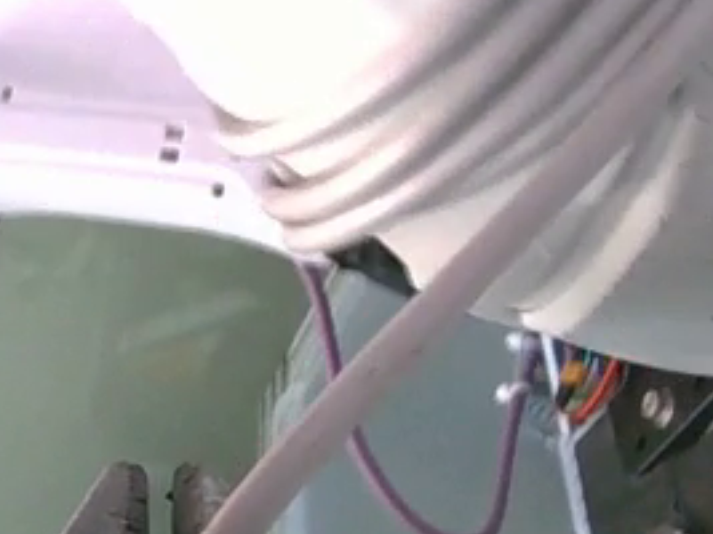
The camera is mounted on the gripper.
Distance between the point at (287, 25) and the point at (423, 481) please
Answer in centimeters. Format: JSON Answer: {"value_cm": 61.0}
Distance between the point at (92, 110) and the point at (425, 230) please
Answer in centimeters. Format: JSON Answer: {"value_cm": 40.1}
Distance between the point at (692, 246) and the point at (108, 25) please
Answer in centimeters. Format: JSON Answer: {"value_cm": 69.1}
